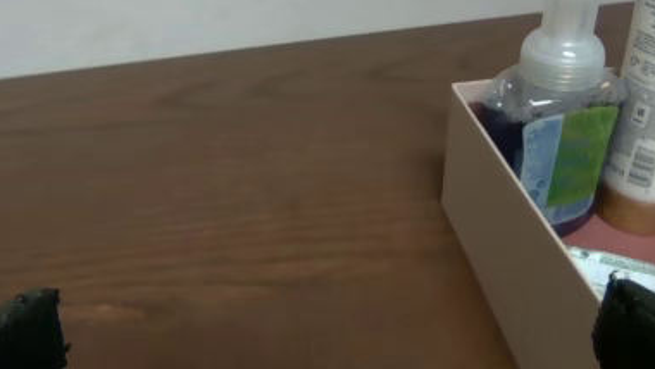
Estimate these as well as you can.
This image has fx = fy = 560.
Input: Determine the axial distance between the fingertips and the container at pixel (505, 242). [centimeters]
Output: 14.4
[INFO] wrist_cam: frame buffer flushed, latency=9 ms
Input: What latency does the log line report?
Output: 9 ms
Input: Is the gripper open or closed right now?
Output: The gripper is open.
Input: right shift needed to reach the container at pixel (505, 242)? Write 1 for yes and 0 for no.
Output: 1
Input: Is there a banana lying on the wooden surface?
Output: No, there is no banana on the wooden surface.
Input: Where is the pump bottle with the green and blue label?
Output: It is inside the pale box, next to another bottle.
